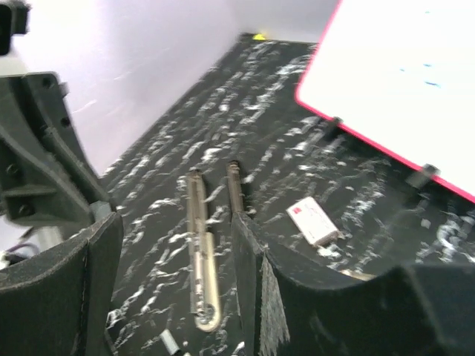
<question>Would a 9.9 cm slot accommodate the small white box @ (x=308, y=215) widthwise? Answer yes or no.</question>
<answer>Yes</answer>
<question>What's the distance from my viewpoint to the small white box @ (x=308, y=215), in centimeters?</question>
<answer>Maybe 45.1 cm.</answer>
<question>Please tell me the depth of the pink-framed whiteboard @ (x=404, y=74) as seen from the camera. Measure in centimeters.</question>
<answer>40.4 cm from the camera.</answer>
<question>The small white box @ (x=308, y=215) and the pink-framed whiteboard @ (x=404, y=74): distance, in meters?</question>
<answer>Just about 0.217 m.</answer>
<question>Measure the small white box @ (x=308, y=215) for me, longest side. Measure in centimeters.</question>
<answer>I'd put the small white box @ (x=308, y=215) at 7.1 cm.</answer>
